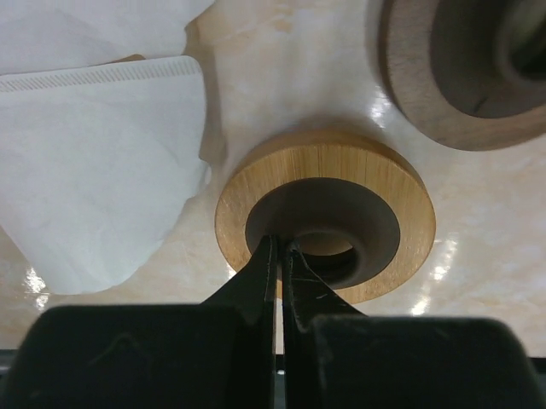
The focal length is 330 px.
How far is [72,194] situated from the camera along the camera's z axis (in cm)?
15.4

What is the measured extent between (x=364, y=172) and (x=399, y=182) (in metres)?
0.015

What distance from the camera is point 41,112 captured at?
0.431 ft

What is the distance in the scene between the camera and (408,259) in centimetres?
15.1

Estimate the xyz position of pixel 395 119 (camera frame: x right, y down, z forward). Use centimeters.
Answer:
(5.2, -3.8, 14.7)

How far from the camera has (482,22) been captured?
0.110 m

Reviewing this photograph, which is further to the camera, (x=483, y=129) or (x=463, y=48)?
(x=483, y=129)

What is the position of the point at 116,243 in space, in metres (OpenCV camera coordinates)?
(-0.078, 0.018, 0.160)

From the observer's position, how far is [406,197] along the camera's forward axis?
13.4 centimetres

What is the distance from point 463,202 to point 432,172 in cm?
2.9

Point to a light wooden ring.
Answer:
(401, 221)

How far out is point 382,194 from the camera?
0.440 ft

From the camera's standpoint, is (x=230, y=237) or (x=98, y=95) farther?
(x=230, y=237)

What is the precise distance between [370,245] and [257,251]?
0.051 meters

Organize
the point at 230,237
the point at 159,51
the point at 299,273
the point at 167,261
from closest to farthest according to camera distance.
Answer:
the point at 299,273 < the point at 159,51 < the point at 230,237 < the point at 167,261

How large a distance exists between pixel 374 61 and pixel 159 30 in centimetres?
8.2

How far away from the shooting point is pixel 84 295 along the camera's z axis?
0.658ft

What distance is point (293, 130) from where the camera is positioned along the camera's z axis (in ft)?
0.484
